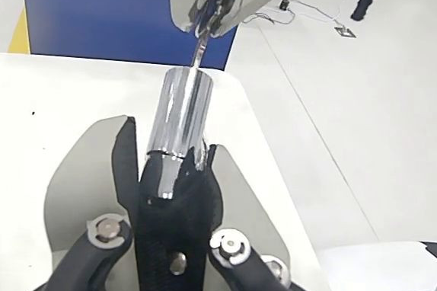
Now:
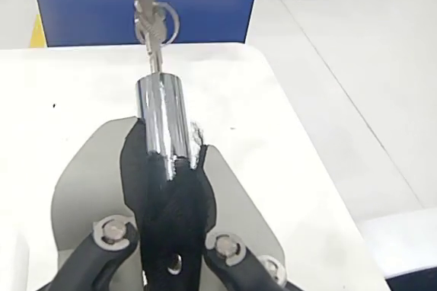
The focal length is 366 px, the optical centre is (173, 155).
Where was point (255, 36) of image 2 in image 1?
[234, 64]
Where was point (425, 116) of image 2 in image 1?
[386, 154]
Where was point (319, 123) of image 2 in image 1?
[287, 151]
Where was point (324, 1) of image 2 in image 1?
[301, 36]
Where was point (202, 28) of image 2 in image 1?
[185, 52]
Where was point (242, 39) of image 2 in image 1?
[222, 66]
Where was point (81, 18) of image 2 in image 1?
[67, 29]
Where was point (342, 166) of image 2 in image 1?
[306, 195]
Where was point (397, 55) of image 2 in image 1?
[364, 94]
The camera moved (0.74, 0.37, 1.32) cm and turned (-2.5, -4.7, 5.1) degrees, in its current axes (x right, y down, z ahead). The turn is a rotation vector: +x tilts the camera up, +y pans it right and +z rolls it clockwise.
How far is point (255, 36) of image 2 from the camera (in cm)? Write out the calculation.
In image 1: (234, 64)
Lens distortion: small
Corrected for the turn = (234, 64) rotated by (2.5, 4.7, -5.1) degrees = (257, 39)
Shift in y = 39 - 36 = 3 px, too small to triangulate
Estimated depth ~ 191.4 cm
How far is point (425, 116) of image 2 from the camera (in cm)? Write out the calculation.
In image 1: (386, 154)
Lens distortion: too large to triangulate
Estimated depth ~ 156.3 cm
